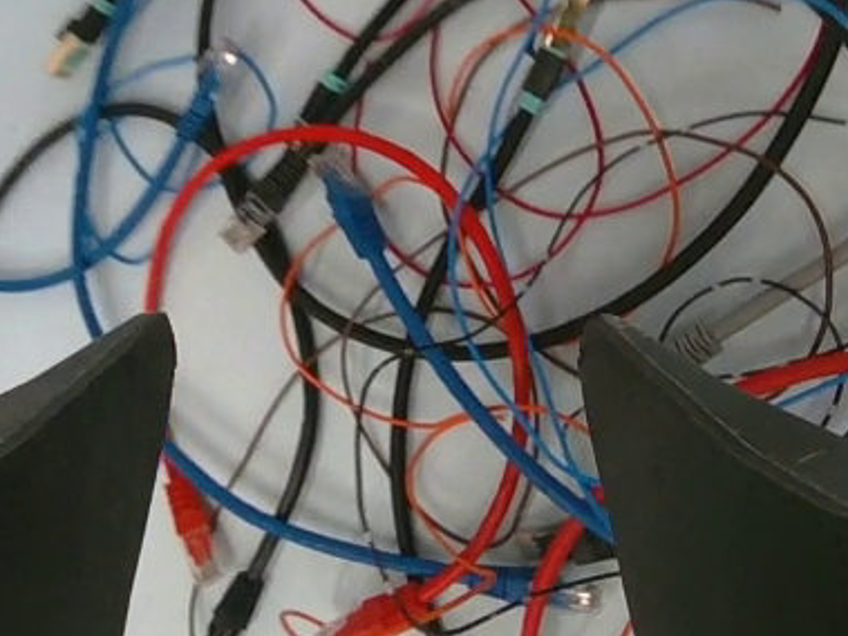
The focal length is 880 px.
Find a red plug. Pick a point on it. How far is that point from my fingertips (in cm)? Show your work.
Where the fingertips would meet: at (374, 331), depth ≈ 14.9 cm
Red plug: at (184, 500), depth ≈ 35.3 cm
Ahead = object depth - fingertip depth = 35.3 - 14.9 = 20.4 cm
Right of the fingertips ≈ -7.8 cm
Down from the fingertips ≈ 9.2 cm
Distance = √(ahead² + right² + down²) = √(20.4² + (-7.8)² + 9.2²) = 23.7 cm
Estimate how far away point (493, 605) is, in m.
0.304
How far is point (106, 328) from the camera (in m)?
0.386
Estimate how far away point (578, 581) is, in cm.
28.9
